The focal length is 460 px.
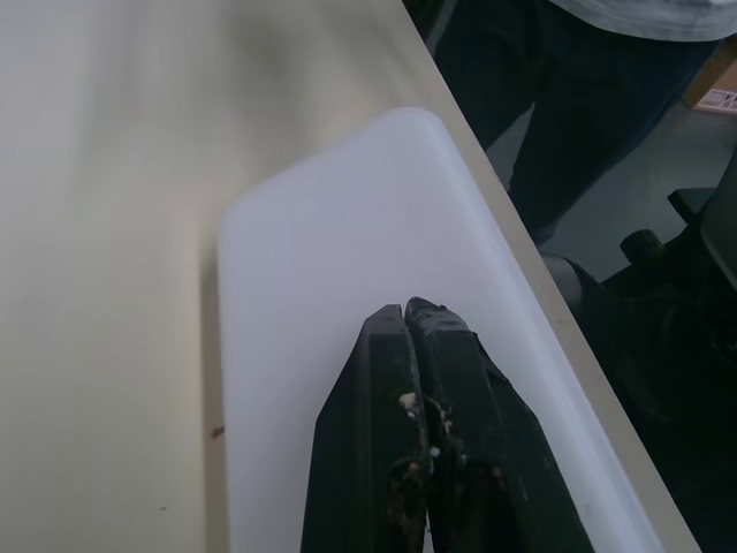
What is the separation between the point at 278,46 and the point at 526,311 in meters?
0.27

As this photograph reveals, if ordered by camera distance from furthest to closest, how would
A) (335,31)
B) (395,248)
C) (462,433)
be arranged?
(335,31) > (395,248) > (462,433)

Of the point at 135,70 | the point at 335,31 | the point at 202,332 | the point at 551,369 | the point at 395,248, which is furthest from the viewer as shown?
the point at 335,31

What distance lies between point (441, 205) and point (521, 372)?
0.04 meters

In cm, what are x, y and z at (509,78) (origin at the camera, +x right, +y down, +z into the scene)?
(21.5, -30.3, 68.3)

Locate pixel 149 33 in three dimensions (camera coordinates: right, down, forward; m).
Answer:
(-0.129, -0.145, 0.266)

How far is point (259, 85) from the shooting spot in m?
0.26

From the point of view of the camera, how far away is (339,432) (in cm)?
6.3

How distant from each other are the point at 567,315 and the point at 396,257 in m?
0.14

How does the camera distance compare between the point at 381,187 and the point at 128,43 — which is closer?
the point at 381,187

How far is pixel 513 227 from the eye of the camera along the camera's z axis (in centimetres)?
24.0

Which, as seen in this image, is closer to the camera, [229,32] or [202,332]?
[202,332]

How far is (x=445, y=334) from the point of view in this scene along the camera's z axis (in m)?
0.08

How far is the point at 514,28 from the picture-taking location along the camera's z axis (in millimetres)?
631

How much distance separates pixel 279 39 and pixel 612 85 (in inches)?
20.52

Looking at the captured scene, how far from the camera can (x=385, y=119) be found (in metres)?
0.14

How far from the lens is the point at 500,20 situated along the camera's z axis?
0.64 metres

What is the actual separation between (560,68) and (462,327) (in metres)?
0.69

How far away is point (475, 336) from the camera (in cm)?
7.8

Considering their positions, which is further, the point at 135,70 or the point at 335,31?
the point at 335,31

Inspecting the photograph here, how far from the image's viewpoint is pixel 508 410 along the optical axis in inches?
2.56

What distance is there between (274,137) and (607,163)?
65.1 cm

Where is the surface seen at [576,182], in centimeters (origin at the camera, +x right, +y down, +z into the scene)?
(35.3, -16.3, 76.2)
